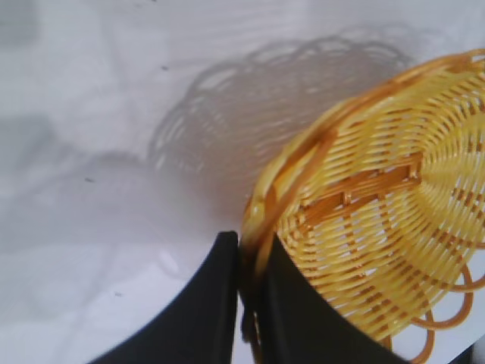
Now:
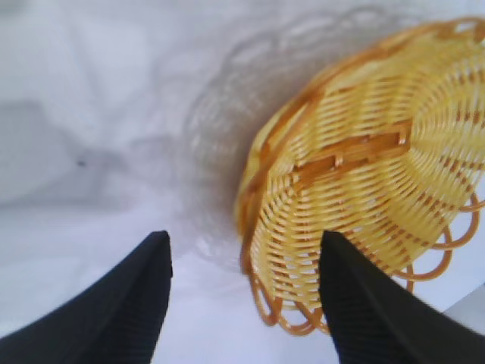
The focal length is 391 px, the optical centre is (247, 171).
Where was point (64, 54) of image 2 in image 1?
[105, 220]
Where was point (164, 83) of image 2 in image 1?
[185, 219]
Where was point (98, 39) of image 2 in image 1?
[131, 201]
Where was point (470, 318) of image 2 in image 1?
out of view
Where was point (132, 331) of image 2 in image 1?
on the gripper
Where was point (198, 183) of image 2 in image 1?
hidden
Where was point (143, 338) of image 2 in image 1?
on the gripper
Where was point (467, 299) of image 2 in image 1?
out of view
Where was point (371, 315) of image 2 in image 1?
on the gripper
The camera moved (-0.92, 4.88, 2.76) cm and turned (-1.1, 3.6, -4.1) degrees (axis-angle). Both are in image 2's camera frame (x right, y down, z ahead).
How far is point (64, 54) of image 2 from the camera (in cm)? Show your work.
Same point in image 1: (105, 220)
Lens distortion: small
With the camera's turn undone = (105, 220) rotated by (1.1, -3.6, 4.1) degrees = (74, 202)
Shift in y = 202 − 54 = 148 px
Pixels from centre = 202 − 171 = 31 px
Depth = (focal length × move down − pixels from centre × move ahead) / shift = (391 × 4.88 − 31 × 2.76) / 148 = (1908.08 − 85.56) / 148 = 1822.52 / 148 = 12.3 cm
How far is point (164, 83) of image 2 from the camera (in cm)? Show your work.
Same point in image 1: (185, 219)
Lens distortion: small
With the camera's turn undone = (185, 219) rotated by (1.1, -3.6, 4.1) degrees = (157, 206)
Shift in y = 206 − 83 = 123 px
Pixels from centre = 206 − 171 = 35 px
Depth = (focal length × move down − pixels from centre × move ahead) / shift = (391 × 4.88 − 35 × 2.76) / 123 = (1908.08 − 96.6) / 123 = 1811.48 / 123 = 14.7 cm
